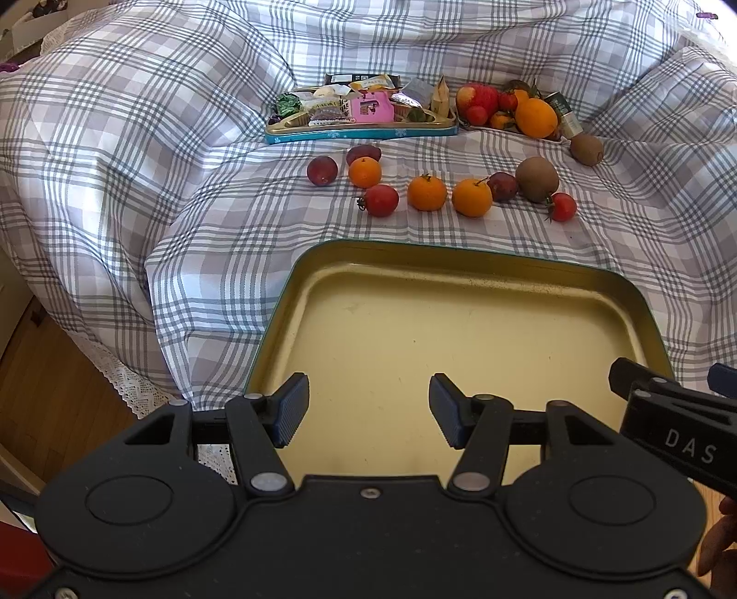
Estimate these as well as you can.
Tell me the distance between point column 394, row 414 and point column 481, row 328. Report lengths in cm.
10.1 cm
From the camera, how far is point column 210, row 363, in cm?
30.0 cm
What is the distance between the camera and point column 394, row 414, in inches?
9.0 in
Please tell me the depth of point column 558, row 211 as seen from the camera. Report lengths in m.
0.340 m
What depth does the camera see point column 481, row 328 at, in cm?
27.0 cm
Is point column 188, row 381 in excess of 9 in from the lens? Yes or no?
Yes
